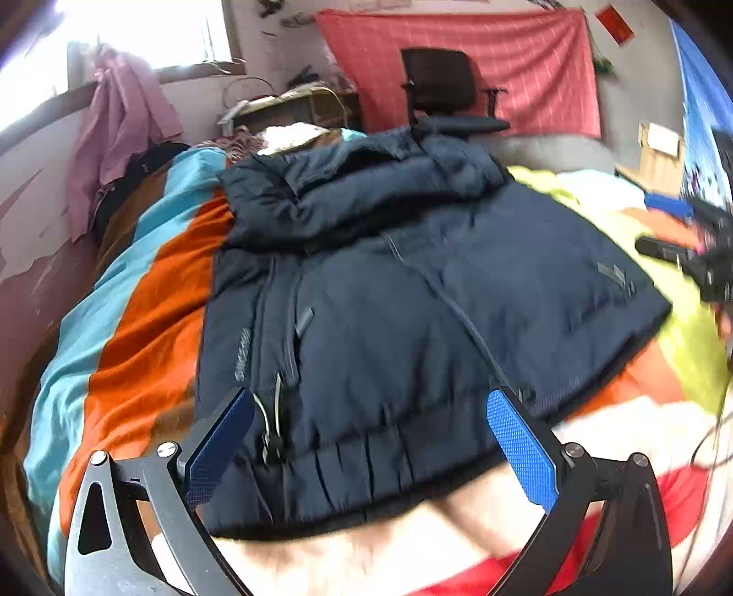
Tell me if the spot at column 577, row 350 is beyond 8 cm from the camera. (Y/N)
Y

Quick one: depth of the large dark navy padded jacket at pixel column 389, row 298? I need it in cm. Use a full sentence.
Measured from the camera, the large dark navy padded jacket at pixel column 389, row 298 is 21.3 cm away.

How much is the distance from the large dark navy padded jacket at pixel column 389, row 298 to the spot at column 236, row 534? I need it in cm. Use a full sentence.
The straight-line distance between the large dark navy padded jacket at pixel column 389, row 298 and the spot at column 236, row 534 is 19.5 cm.

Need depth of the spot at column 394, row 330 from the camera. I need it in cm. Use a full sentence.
The camera sees the spot at column 394, row 330 at a depth of 18.6 cm.

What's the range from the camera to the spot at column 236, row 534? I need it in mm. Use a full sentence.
The estimated depth of the spot at column 236, row 534 from the camera is 110 mm.

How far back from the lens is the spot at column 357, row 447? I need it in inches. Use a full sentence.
The spot at column 357, row 447 lies at roughly 5.4 in from the camera.

